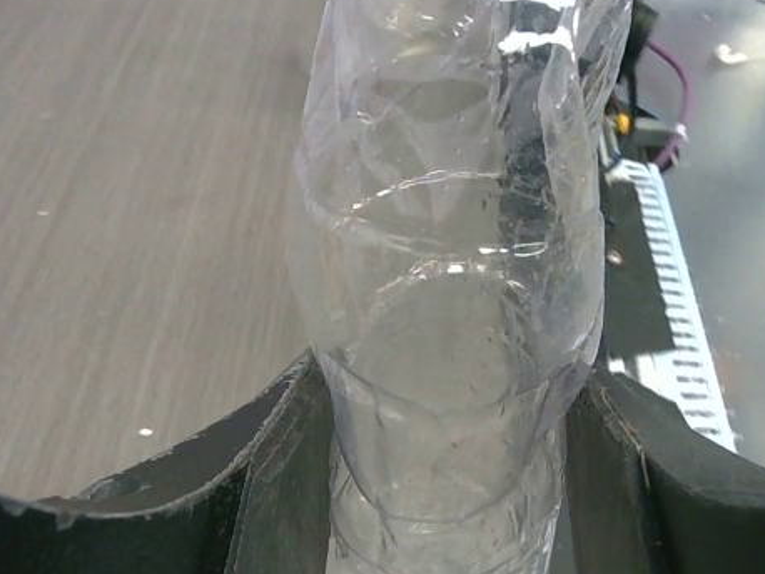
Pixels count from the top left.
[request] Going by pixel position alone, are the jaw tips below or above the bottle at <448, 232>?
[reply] below
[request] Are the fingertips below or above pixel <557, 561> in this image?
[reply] above
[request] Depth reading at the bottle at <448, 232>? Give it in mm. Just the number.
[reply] 98
